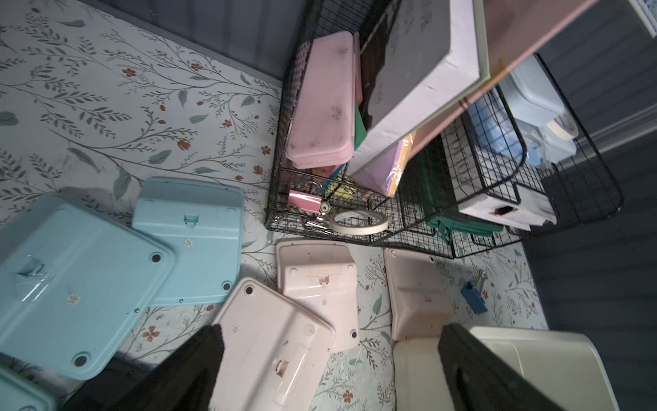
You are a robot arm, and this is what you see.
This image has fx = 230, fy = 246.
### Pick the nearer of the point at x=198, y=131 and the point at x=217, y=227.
the point at x=217, y=227

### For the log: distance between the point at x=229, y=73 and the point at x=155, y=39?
11.4 centimetres

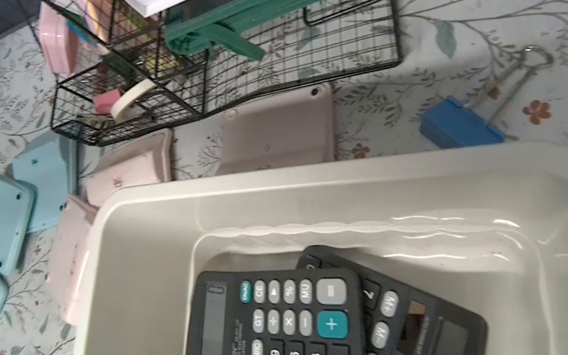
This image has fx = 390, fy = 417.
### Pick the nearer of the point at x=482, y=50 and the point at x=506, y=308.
the point at x=506, y=308

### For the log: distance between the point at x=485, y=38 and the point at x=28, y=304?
61.1 centimetres

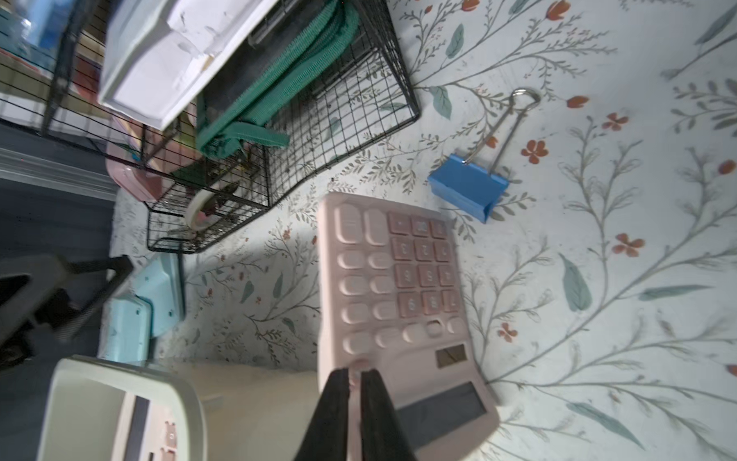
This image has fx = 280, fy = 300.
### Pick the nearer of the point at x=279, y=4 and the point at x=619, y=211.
the point at x=279, y=4

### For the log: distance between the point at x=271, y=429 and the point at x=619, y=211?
26.7 centimetres

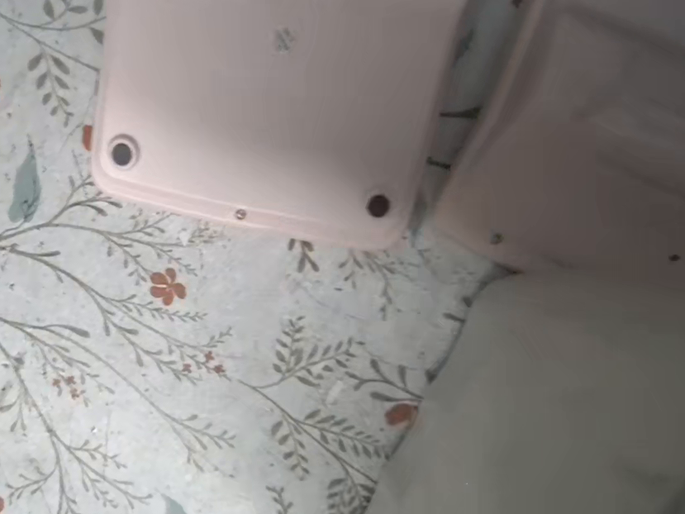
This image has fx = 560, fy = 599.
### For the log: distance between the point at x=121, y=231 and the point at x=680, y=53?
19.7 centimetres

